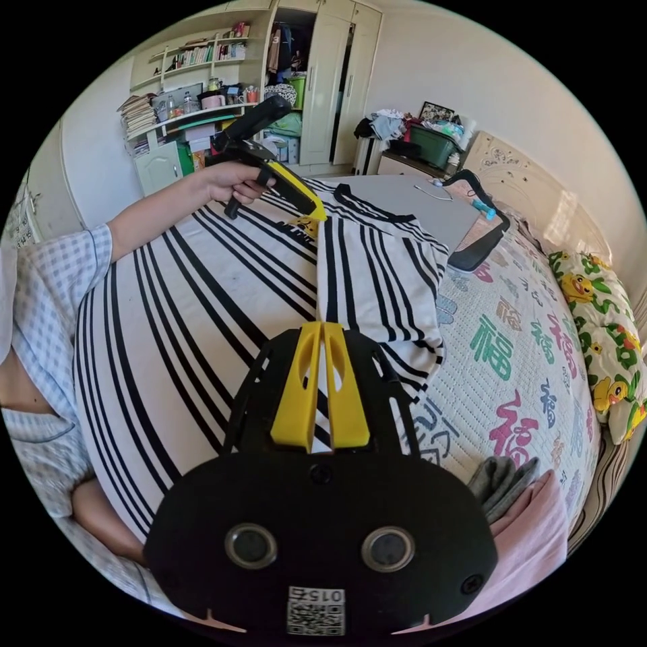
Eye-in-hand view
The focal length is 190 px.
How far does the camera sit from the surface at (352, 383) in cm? 7.7 centimeters
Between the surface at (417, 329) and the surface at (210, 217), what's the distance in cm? 44.5 centimeters
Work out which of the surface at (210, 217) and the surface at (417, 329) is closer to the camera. The surface at (417, 329)
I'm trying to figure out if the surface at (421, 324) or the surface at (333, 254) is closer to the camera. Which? The surface at (421, 324)
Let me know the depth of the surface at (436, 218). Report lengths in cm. 47.9 centimeters
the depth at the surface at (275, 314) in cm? 22.2 centimeters
